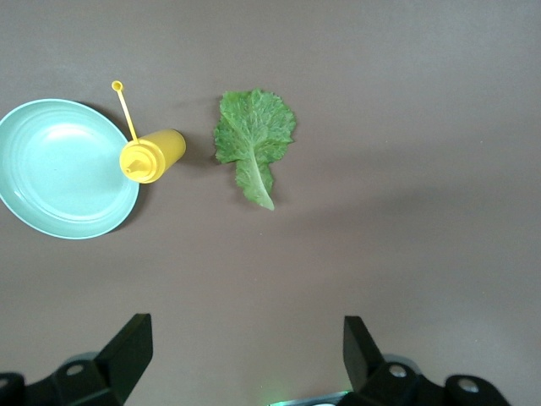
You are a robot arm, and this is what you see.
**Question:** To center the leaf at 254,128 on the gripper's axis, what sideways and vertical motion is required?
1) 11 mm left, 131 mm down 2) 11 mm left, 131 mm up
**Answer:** 2)

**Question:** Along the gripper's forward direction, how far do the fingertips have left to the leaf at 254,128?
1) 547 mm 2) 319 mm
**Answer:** 2)

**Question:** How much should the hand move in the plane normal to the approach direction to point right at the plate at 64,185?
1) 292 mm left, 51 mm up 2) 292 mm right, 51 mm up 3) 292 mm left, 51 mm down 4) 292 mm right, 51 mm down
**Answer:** 1)

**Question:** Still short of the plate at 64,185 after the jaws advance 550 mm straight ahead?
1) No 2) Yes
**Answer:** 1)

